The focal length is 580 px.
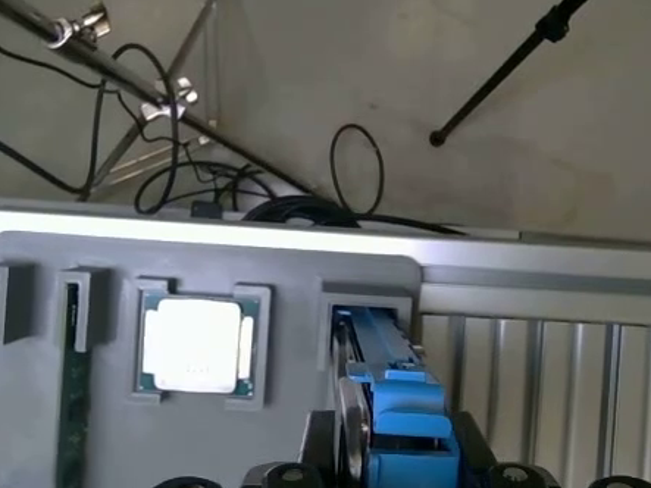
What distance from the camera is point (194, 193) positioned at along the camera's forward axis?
107.0 centimetres

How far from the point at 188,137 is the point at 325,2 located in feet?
1.24

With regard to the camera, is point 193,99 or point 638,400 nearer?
point 638,400

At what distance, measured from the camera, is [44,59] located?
112.0 centimetres

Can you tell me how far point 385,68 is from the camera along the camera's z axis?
1.12 metres

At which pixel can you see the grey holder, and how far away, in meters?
[56, 268], 0.279 meters

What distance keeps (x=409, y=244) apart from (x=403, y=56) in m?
0.92

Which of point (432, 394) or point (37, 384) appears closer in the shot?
point (432, 394)

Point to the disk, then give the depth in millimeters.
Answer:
[397,422], 115 millimeters

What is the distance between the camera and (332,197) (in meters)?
1.12

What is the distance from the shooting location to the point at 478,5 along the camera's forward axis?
111.3 cm

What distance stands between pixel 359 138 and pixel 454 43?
0.886 feet

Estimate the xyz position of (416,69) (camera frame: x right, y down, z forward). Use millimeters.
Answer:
(180, -344, 1118)

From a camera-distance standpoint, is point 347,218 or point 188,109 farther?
point 347,218

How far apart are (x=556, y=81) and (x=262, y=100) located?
58.5cm

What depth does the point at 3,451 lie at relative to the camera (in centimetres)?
28.4

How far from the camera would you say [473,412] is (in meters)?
0.29

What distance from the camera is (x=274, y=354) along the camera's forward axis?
278 mm

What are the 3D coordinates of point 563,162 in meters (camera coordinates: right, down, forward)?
(0.474, -0.162, 1.123)

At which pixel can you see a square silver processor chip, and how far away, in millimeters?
[196, 344], 266 millimeters
